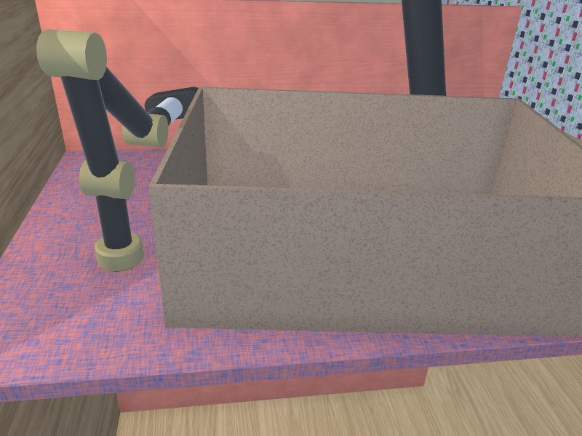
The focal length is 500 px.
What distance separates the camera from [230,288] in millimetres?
656

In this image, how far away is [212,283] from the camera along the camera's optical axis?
651 millimetres

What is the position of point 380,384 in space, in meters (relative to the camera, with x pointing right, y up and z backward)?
(0.318, -0.596, -1.779)

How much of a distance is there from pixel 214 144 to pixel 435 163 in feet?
1.445

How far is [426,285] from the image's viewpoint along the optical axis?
65.7 centimetres

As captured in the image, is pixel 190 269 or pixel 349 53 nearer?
pixel 190 269

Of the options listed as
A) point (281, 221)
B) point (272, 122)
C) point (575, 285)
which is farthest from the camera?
point (272, 122)

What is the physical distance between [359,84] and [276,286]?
0.704 meters

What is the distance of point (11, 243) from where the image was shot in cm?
84.6

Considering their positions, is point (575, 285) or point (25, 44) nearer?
point (575, 285)

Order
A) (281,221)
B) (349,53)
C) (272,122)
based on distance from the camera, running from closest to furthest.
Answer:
(281,221), (272,122), (349,53)

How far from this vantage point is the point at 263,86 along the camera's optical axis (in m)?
1.168

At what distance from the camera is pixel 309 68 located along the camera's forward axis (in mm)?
1161

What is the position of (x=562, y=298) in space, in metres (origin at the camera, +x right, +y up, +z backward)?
(0.365, -0.108, -0.671)

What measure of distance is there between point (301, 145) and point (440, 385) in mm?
1251

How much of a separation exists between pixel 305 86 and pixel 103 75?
608 mm

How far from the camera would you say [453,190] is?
3.378 ft

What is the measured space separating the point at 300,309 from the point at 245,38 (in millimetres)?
687

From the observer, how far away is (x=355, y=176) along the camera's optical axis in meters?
1.010

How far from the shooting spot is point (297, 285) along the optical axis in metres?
0.655

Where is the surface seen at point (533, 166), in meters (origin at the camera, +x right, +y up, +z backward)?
(0.421, 0.089, -0.866)

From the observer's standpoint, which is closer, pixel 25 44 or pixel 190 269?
pixel 190 269

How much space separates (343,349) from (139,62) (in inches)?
31.03
